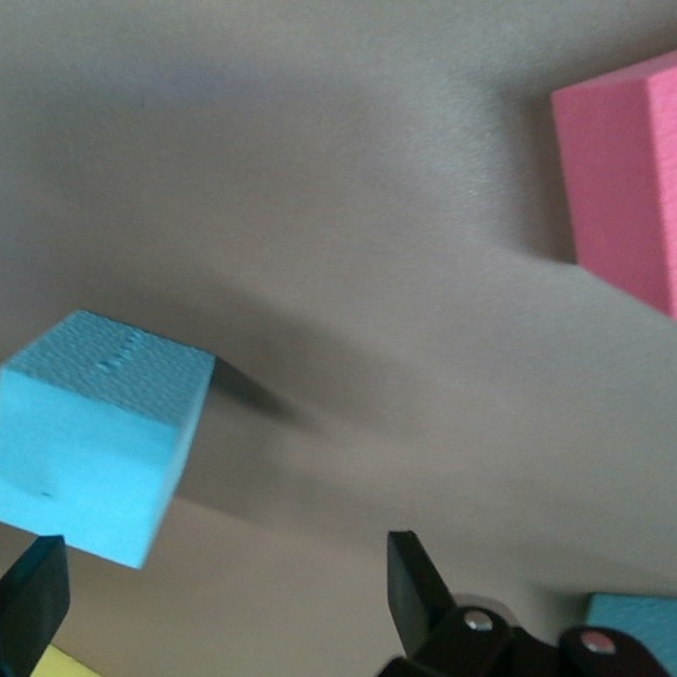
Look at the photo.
* **gripper lateral delta to the pink block seen at x=632, y=126:** 9.8 centimetres to the right.
* **gripper tip distance to the light blue block seen at x=99, y=401:** 5.8 centimetres.
* **fingers-to-pink block seen at x=632, y=126 vertical offset, gripper frame:** 11.4 centimetres up.
